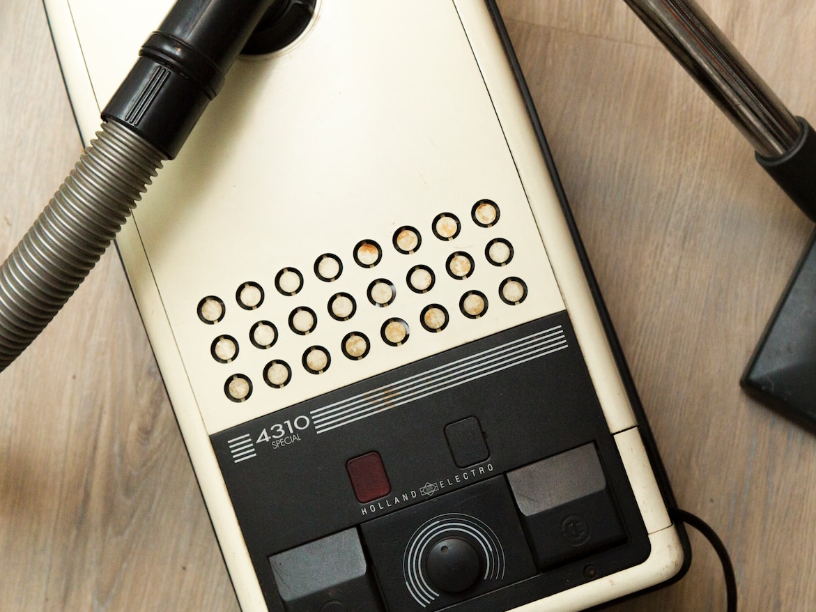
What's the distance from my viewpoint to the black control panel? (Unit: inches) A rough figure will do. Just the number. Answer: 26
